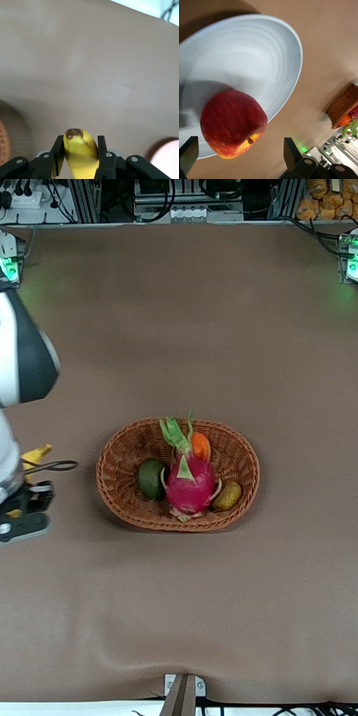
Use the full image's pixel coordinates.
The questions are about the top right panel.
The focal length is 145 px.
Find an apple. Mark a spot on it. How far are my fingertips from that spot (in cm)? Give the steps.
Where the fingertips would meet: pixel (241, 145), depth ≈ 16.4 cm
Apple: pixel (232, 123), depth ≈ 13.6 cm
Forward = object depth − fingertip depth = 13.6 − 16.4 = -2.8 cm
Right of the fingertips ≈ -0.6 cm
Down from the fingertips ≈ -3.2 cm
Distance = √(forward² + right² + down²) = √((-2.8)² + (-0.6)² + (-3.2)²) = 4.3 cm
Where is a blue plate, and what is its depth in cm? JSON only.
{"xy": [242, 48], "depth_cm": 15.2}
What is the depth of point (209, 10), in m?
0.115
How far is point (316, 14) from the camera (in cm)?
19.5
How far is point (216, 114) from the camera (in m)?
0.141
